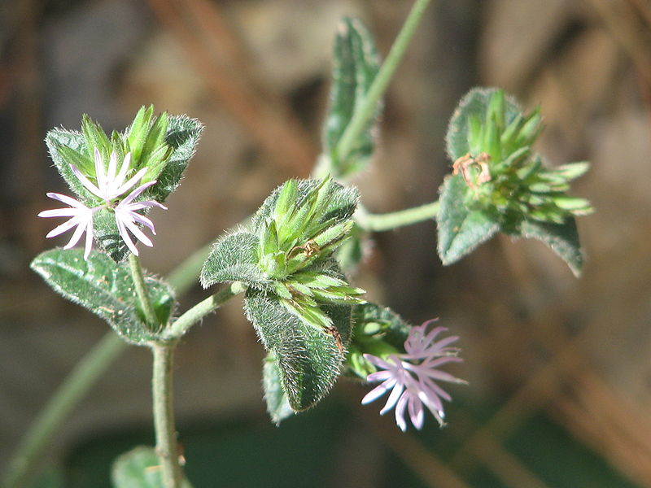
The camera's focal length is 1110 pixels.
Q1. How far off is the green leaf at (349, 95) from whoever took this picture?
(A) 11.9 inches (B) 5.6 inches
A1. B

Q2. What's your best estimate of how long the green leaf at (349, 95) is?
(A) 0.8 inches (B) 0.4 inches (C) 0.2 inches
A2. A

Q3. If you measured from the camera, would the pale purple floret at (108, 195) or the green stem at (395, 217) be closer?
(A) the green stem (B) the pale purple floret
A3. B

Q4. How far off is the green flower bud cluster at (515, 166) from whoever took this picture?
(A) 8.6 inches (B) 2.4 inches (C) 4.5 inches
A4. C

Q5. width of the pale purple floret at (108, 195)?
(A) 0.4 inches (B) 0.9 inches
A5. A

